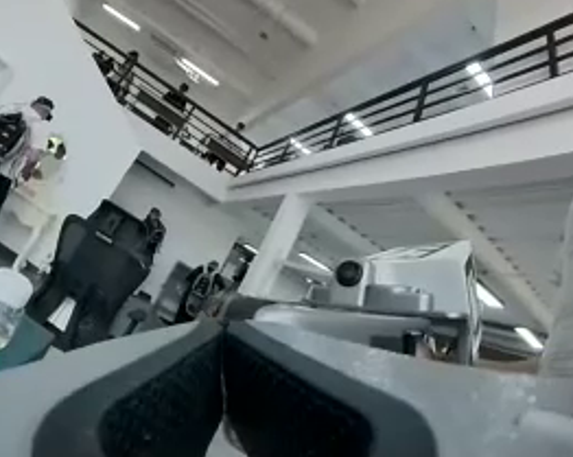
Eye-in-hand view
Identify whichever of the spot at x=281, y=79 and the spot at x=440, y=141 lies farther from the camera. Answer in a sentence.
Between the spot at x=281, y=79 and the spot at x=440, y=141, the one lying at greater depth is the spot at x=281, y=79.
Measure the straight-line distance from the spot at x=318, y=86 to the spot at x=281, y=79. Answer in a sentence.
The distance of the spot at x=318, y=86 from the spot at x=281, y=79 is about 1.3 m.
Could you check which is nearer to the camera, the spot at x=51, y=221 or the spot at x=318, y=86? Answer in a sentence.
The nearer to the camera, of the spot at x=51, y=221 and the spot at x=318, y=86, is the spot at x=51, y=221.
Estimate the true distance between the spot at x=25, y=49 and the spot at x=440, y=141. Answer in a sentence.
The segment joining the spot at x=25, y=49 and the spot at x=440, y=141 has a length of 4.5 m.
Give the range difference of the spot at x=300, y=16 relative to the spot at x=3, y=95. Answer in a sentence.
Relative to the camera, the spot at x=300, y=16 is deeper than the spot at x=3, y=95 by 2.3 m.
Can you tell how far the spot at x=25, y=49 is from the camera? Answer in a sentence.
The estimated depth of the spot at x=25, y=49 from the camera is 2.7 m.
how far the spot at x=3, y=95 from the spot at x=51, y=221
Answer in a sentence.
The distance from the spot at x=3, y=95 to the spot at x=51, y=221 is 1.6 m.
